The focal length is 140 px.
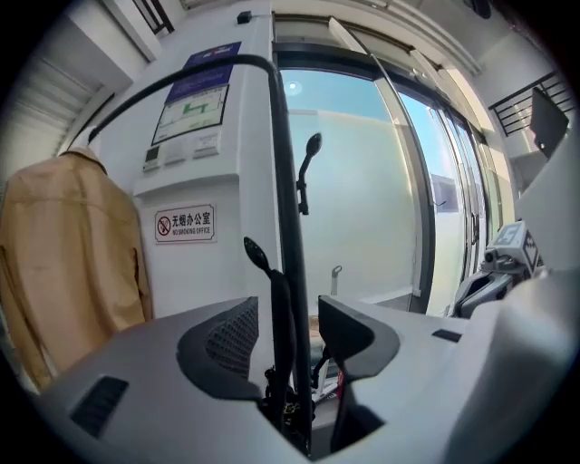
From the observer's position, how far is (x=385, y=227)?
74.5cm

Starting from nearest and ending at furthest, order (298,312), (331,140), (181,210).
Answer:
1. (298,312)
2. (181,210)
3. (331,140)

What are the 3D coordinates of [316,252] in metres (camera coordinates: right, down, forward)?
(0.139, 0.114, 0.718)

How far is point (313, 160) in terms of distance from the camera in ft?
2.34

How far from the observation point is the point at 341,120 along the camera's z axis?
733 millimetres

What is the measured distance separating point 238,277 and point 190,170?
1.131ft

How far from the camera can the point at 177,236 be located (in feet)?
1.22

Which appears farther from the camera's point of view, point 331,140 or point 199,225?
point 331,140

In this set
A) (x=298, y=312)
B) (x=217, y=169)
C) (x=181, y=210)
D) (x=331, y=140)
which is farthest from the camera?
(x=331, y=140)

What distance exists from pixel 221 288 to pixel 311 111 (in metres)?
1.08

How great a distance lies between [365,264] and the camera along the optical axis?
73.9cm

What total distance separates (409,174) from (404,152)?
16.9cm

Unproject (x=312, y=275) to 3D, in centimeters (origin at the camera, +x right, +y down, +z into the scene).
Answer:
(11.7, 23.9, 71.8)

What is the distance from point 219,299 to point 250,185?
36.0cm

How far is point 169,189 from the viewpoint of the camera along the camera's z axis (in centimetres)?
34.9

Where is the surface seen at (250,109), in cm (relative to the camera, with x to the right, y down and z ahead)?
(-12.8, -39.1, 34.3)

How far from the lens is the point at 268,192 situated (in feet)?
1.15

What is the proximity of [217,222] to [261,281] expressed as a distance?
214 mm

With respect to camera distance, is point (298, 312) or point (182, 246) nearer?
point (298, 312)

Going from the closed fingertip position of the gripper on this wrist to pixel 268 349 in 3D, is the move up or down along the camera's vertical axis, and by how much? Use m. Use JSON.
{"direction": "down", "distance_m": 0.321}

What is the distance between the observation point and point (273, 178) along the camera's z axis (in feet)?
1.16

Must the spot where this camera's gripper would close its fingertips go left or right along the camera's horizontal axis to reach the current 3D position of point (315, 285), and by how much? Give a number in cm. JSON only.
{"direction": "right", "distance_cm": 13.1}

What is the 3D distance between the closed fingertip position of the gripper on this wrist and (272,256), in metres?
0.25

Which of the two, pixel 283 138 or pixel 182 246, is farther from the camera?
pixel 182 246

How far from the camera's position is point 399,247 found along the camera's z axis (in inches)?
29.64

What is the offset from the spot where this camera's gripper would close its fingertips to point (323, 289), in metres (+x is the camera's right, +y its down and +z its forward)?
(0.174, 0.276, 0.615)

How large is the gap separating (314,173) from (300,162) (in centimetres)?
10.0
